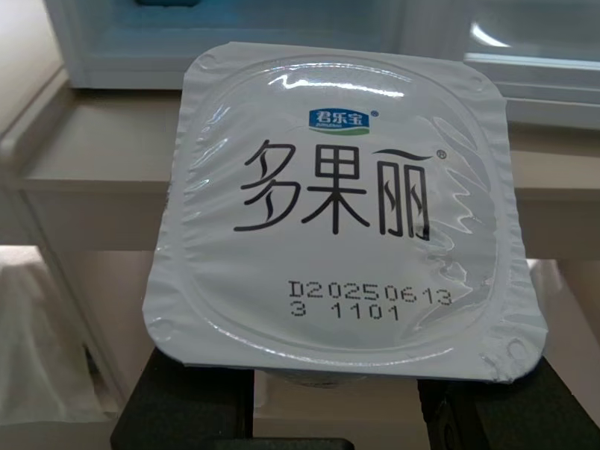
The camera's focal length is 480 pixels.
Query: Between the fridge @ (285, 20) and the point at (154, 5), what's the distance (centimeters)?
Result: That's roughly 17.3 centimeters.
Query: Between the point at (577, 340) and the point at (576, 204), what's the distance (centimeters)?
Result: That's roughly 56.9 centimeters.
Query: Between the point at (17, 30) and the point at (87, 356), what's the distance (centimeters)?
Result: That's roughly 51.8 centimeters.
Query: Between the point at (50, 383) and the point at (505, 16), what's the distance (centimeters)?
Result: That's roughly 89.7 centimeters.
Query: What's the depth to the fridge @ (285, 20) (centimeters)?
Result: 58.3 centimeters.
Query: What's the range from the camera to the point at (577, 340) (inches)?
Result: About 35.7 inches.
